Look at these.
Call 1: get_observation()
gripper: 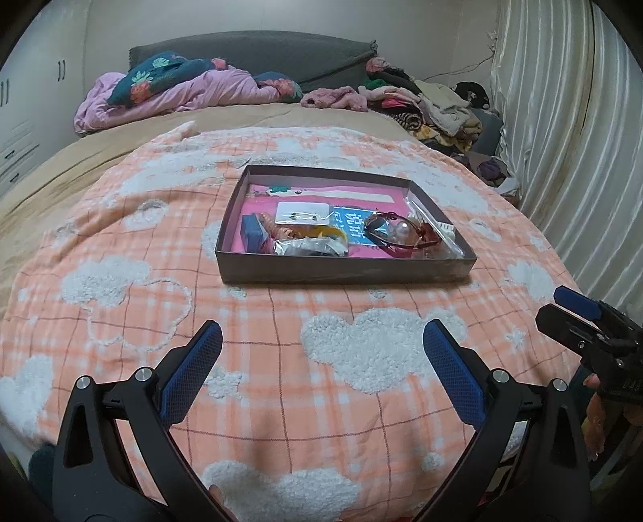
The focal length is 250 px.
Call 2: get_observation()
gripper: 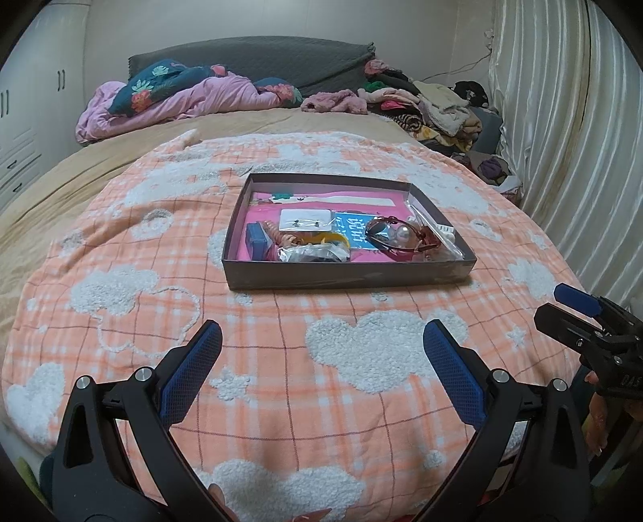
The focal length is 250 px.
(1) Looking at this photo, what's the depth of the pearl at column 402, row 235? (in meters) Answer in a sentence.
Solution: That's 0.302 m.
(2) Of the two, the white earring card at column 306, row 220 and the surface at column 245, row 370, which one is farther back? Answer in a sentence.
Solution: The white earring card at column 306, row 220 is more distant.
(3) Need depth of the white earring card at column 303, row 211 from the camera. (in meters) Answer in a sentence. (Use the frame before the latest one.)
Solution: That's 0.300 m.
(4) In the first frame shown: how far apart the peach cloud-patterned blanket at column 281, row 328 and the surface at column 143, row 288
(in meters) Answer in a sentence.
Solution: That's roughly 0.152 m.
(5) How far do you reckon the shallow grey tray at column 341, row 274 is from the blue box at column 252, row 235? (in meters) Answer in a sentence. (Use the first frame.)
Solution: That's roughly 0.102 m.
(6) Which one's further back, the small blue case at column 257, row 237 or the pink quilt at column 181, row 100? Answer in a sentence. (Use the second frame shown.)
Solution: The more distant is the pink quilt.
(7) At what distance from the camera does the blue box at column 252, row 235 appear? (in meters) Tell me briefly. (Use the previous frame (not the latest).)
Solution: About 0.255 m.
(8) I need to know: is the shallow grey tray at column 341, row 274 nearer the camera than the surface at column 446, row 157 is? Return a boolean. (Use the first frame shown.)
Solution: true
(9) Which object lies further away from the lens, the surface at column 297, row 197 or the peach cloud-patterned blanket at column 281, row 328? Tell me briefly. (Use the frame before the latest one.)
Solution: Probably the surface at column 297, row 197.
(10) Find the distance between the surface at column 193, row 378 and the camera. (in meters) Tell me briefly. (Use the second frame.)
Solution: Roughly 0.076 m.
